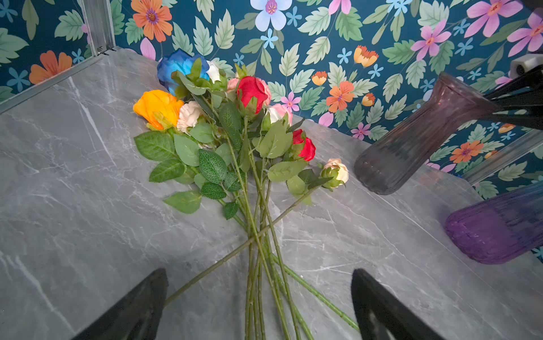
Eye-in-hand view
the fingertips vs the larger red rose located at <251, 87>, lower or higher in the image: lower
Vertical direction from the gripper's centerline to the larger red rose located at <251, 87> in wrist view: up
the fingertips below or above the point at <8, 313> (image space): above
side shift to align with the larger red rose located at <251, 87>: 17 millimetres to the left
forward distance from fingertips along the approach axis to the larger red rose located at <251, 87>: 263 millimetres
